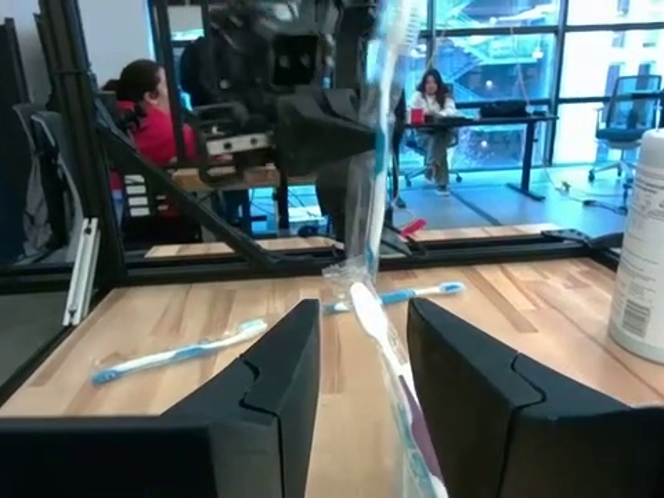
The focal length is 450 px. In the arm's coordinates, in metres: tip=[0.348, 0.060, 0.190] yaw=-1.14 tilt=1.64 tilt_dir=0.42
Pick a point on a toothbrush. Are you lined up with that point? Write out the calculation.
Toothbrush: at (125, 368)
Where the gripper would land, going straight down: below the image
Gap right in the image ≈ -0.234 m
Gap up in the image ≈ 0.300 m
Image right, in the arm's axes = (cos(yaw), sin(yaw)) = (cos(-1.14), sin(-1.14)) = (0.418, -0.909)
Image up, in the arm's axes = (-sin(yaw), cos(yaw)) = (0.909, 0.418)
Move = gap right · image right + gap up · image up = -0.234 · (0.418, -0.909) + 0.300 · (0.909, 0.418) = (0.175, 0.338) m
Goal = tip + move = (0.348, 0.060) + (0.175, 0.338) = (0.523, 0.398) m
Length of the move = √(0.175² + 0.338²) = 0.381 m
Lined up (within 0.02 m)? 0.381 ≥ 0.02, so no
